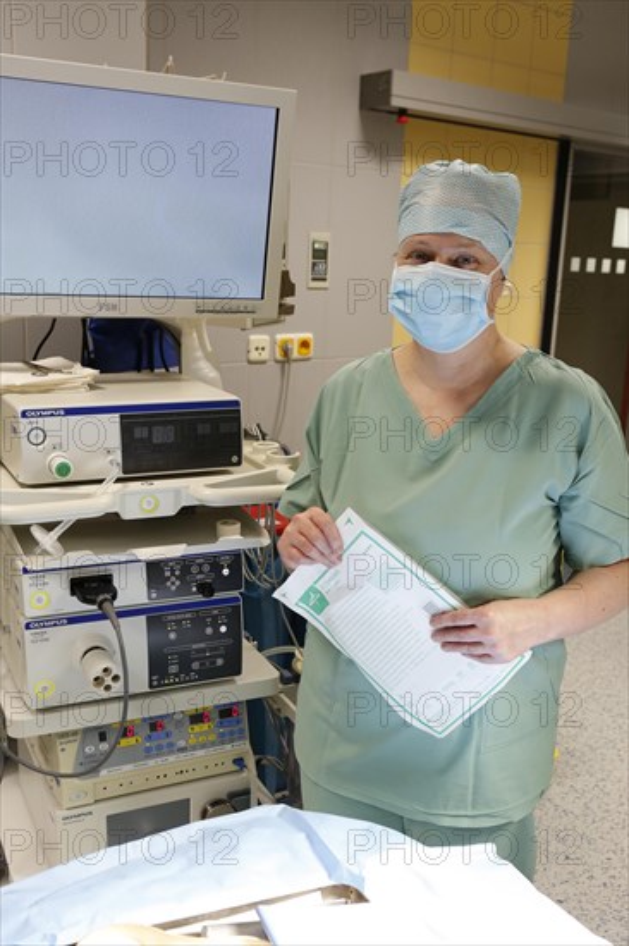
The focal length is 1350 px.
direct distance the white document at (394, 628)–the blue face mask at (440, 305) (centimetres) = 47
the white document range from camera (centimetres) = 196
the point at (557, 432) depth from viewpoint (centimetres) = 193
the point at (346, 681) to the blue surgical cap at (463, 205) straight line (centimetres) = 72
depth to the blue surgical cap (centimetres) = 195
